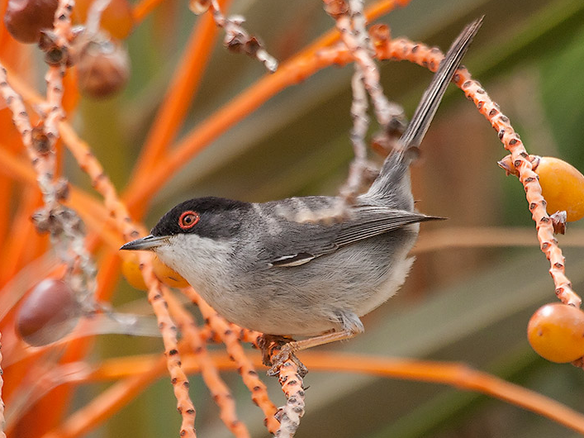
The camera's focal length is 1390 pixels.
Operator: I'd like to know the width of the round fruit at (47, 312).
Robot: roughly 1.7 cm
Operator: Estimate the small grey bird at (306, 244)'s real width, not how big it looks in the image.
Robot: roughly 5.0 cm
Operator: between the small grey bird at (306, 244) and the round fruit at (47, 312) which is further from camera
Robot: the small grey bird
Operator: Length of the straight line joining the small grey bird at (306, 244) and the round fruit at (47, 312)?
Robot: roughly 13.4 cm
